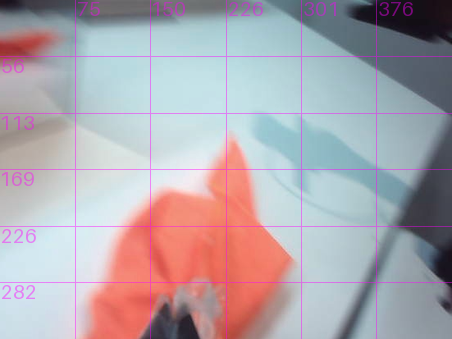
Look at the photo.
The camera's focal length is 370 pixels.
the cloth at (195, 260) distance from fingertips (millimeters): 184
